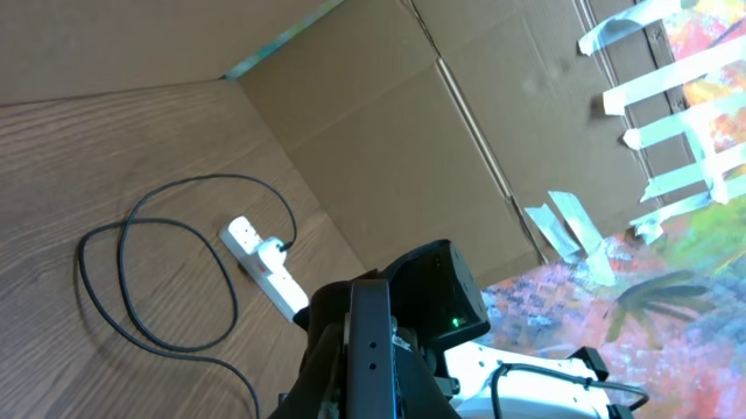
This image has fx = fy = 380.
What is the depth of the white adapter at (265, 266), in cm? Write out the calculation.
True size ~ 6.7 cm
Endpoints: (253, 277), (285, 252)
Apparent size = sqrt((285 - 253)**2 + (277 - 252)**2) = 41 px
Distance from the camera = focal length * true size / apparent size = 380 * 6.7 / 41 = 62.1 cm
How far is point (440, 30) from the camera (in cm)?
82.3
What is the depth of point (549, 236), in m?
0.971
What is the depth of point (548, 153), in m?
0.894
